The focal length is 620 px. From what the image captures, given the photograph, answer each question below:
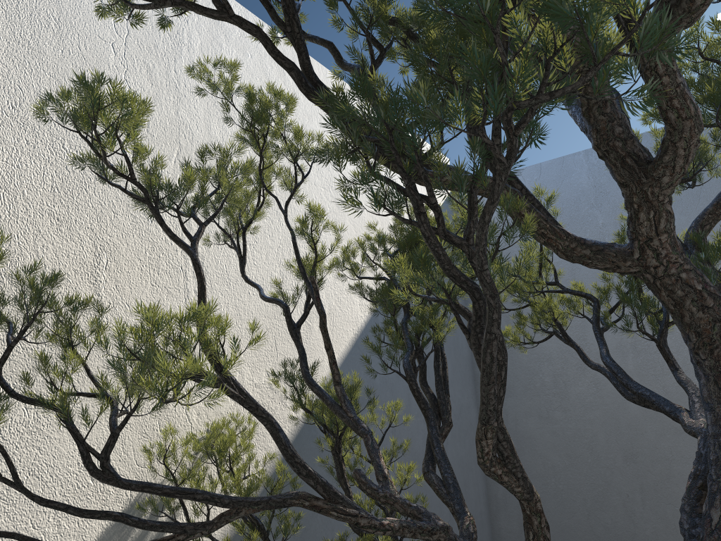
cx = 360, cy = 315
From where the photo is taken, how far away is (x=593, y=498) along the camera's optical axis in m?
4.12

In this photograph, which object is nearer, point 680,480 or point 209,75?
point 209,75

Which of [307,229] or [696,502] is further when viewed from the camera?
[307,229]

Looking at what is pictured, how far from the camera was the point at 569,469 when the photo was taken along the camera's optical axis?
422cm

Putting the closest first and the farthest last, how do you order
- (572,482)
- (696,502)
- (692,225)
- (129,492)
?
1. (696,502)
2. (692,225)
3. (129,492)
4. (572,482)

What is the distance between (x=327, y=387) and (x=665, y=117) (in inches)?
56.0

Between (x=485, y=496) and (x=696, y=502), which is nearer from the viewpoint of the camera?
(x=696, y=502)

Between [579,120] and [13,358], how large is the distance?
1640 millimetres

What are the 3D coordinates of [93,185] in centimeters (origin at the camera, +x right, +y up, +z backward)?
(-90, 44, -210)

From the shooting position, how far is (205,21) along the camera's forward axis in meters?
2.73

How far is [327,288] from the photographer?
10.5ft

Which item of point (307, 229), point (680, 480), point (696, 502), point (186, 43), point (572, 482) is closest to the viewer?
point (696, 502)

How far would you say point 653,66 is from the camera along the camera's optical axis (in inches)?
42.9

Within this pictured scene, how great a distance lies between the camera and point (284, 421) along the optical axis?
108 inches

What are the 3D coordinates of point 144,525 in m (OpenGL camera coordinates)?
(-0.45, -0.43, -1.29)

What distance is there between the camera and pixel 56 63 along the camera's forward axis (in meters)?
2.06

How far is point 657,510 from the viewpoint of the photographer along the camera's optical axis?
3.91 meters

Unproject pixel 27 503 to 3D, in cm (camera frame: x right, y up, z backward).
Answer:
(-94, -53, -175)

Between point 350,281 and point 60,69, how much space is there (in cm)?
175

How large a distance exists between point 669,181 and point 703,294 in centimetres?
26

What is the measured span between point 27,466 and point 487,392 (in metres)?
1.39

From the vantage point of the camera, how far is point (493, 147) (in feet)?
2.71

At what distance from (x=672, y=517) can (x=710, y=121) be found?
3047 mm
